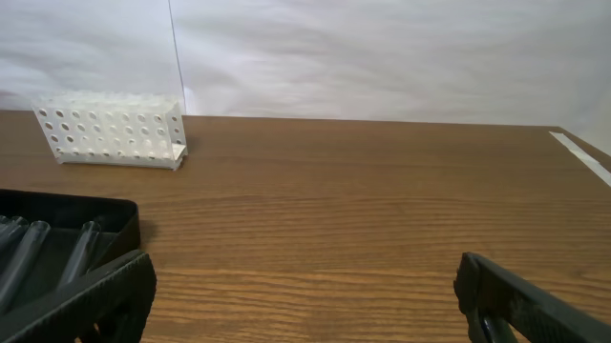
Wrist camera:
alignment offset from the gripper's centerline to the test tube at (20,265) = 27.1 centimeters to the left and 14.1 centimeters down
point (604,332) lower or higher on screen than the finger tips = lower
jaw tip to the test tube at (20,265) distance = 33.6 centimeters
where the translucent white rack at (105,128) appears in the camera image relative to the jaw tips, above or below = above
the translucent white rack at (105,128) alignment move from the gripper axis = 28.3 centimeters to the left and 7.5 centimeters down
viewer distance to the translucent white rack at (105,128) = 43.4 centimeters
